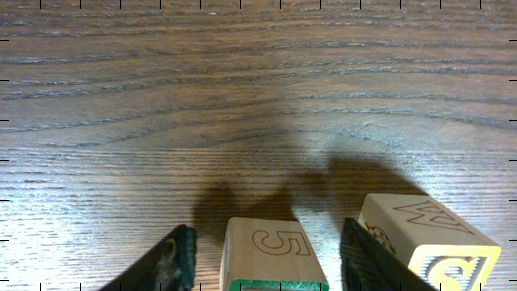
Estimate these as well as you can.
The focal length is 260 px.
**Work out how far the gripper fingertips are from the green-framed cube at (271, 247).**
The distance separating the green-framed cube at (271, 247) from the fingertips is 1.2 cm.

